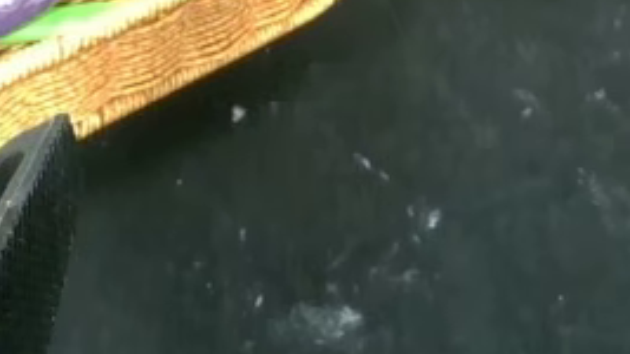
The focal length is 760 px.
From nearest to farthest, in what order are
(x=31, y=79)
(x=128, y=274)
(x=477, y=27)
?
(x=31, y=79) → (x=128, y=274) → (x=477, y=27)

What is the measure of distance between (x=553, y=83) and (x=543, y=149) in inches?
1.34

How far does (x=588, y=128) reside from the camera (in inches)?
13.12

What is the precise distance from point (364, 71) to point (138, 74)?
0.099 meters

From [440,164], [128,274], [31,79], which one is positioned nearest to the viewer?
[31,79]

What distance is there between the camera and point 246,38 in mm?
313

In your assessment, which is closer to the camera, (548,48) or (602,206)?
(602,206)

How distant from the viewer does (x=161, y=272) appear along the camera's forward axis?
282mm

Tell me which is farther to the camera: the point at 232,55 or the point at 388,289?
the point at 232,55

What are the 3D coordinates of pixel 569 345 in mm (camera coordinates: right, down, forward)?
(97, 64, 294)

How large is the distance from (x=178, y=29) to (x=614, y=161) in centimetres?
19.2

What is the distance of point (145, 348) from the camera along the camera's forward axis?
0.271m

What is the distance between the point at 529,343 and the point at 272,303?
0.099 metres

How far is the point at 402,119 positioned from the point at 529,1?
0.092 m

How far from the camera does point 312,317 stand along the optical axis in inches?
11.18

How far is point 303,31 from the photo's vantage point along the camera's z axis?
1.090 ft

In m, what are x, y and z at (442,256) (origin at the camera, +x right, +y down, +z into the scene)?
(0.050, 0.031, 0.301)

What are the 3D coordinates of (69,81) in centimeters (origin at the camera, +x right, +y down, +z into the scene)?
(-8.5, -3.3, 26.2)

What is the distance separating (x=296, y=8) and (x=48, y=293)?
23.1cm

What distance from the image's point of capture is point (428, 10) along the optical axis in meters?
0.346

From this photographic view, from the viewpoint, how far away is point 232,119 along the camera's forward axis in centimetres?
31.1

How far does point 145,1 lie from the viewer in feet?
0.821

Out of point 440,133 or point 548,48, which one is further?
point 548,48
